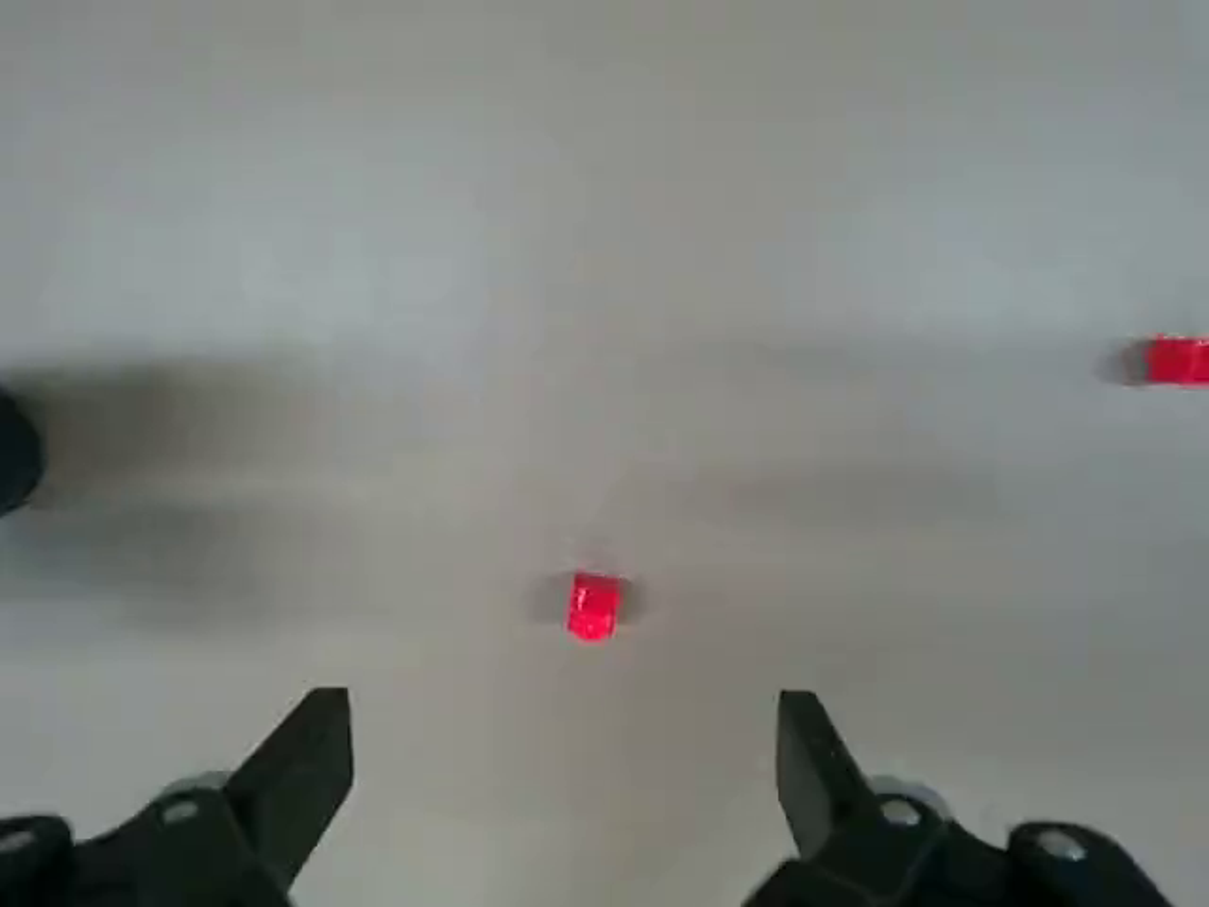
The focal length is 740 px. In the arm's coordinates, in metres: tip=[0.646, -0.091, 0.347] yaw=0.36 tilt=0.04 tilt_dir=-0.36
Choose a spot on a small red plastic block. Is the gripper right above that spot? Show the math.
Small red plastic block: at (594, 605)
Going straight down, the gripper lands at: (590, 459)
Offset right in the picture ≈ 0.002 m
Offset up in the picture ≈ -0.100 m
Picture right, in the arm's axes = (cos(yaw), sin(yaw)) = (cos(0.36), sin(0.36)) = (0.936, 0.352)
Picture up, in the arm's axes = (-sin(yaw), cos(yaw)) = (-0.352, 0.936)
Move = offset right × picture right + offset up × picture up = 0.002 × (0.936, 0.352) + (-0.100) × (-0.352, 0.936) = (0.037, -0.093) m
Goal = tip + move = (0.646, -0.091) + (0.037, -0.093) = (0.683, -0.184) m
Distance to move = √(0.037² + (-0.093)²) = 0.100 m
Lined up (within 0.02 m)? 0.100 ≥ 0.02, so no
